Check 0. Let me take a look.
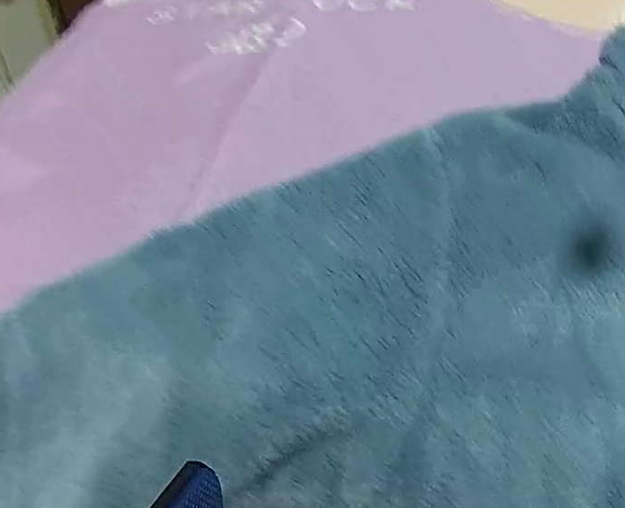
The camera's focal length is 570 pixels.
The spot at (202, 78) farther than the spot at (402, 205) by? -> 11.3 centimeters.
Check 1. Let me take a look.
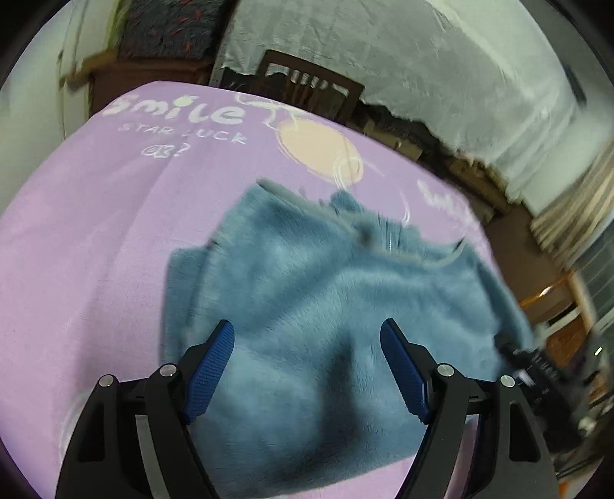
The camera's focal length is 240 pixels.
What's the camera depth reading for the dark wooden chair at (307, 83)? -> 61.8 centimeters.
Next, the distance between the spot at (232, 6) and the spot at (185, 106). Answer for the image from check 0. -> 12.5 centimeters.
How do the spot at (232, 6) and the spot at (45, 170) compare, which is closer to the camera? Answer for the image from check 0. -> The spot at (45, 170).
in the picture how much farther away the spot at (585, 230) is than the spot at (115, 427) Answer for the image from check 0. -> 2.7 centimeters.
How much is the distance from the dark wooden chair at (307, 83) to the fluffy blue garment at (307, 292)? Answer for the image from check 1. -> 76.7 centimeters.
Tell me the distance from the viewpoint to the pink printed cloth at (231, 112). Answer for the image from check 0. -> 28.0 centimeters.
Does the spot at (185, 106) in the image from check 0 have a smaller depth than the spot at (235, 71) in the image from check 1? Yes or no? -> Yes.
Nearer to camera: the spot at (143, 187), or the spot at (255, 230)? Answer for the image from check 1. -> The spot at (255, 230).
